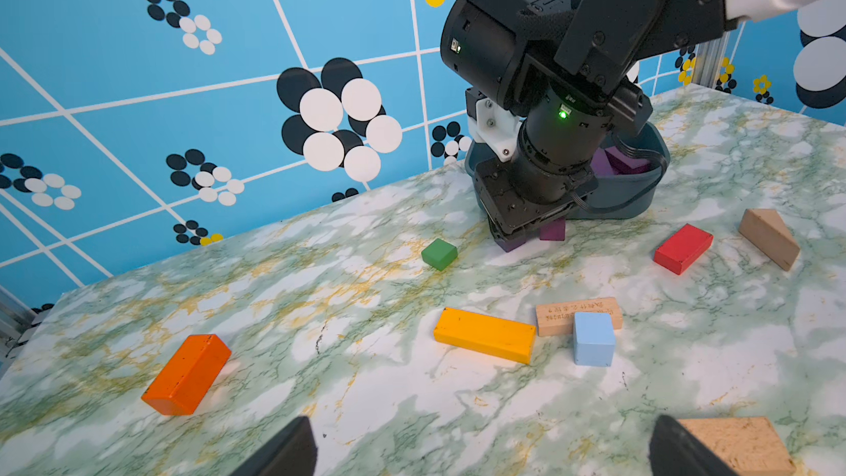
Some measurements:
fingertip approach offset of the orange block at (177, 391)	6 in
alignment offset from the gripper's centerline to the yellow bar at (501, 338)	1 in right and 5 in down
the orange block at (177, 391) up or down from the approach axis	down
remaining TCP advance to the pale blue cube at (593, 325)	6 in
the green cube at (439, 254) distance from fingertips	12 in
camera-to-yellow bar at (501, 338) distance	12 in
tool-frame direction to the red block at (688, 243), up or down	down
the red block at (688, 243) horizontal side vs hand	right
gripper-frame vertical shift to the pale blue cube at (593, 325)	4 in down
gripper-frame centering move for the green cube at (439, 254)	2 in left and 4 in down
